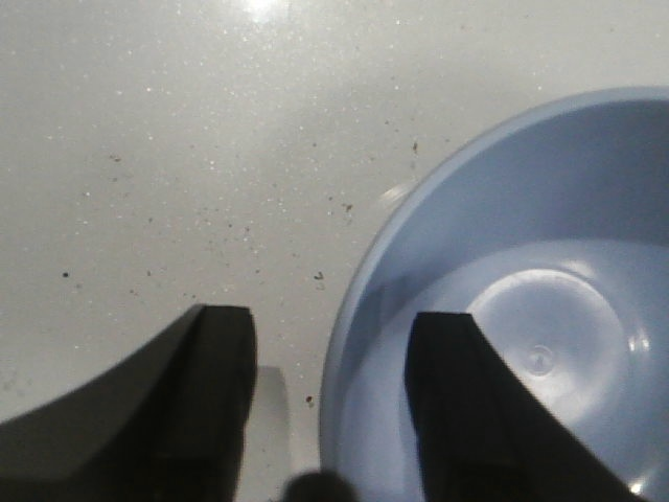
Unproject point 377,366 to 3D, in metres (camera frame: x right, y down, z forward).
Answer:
(0.011, 0.036, 0.137)

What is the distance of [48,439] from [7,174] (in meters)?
0.107

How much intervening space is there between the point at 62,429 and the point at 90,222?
0.090 metres

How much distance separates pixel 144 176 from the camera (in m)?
0.151

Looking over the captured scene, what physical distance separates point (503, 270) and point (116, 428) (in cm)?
11.3

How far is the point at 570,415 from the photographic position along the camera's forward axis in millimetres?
153

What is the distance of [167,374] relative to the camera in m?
0.087

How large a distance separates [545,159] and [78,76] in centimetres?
13.0

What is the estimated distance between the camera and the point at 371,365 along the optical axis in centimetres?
13.4

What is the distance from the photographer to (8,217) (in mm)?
149

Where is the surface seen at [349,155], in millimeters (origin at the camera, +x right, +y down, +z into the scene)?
(4, -22, 154)

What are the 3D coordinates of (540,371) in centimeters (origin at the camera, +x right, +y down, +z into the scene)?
(6.0, 4.2, 15.2)

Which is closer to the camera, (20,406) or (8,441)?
(8,441)

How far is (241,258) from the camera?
152 mm

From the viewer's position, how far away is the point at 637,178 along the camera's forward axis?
0.125 m

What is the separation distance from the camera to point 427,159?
15.4 cm

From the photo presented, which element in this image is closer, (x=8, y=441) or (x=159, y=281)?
(x=8, y=441)

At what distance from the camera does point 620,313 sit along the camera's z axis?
0.153m

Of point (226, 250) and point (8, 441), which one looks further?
point (226, 250)

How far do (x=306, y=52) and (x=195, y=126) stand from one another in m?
0.039

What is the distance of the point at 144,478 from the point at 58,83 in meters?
0.121
